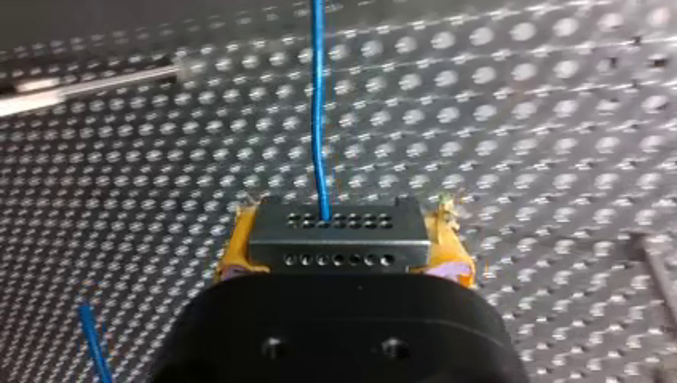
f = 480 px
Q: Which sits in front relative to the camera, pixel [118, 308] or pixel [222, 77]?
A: Pixel [222, 77] is closer to the camera.
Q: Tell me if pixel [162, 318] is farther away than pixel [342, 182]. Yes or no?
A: Yes.
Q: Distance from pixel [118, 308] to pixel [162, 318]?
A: I'd say 50 mm.
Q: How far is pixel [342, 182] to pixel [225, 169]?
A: Just about 89 mm.
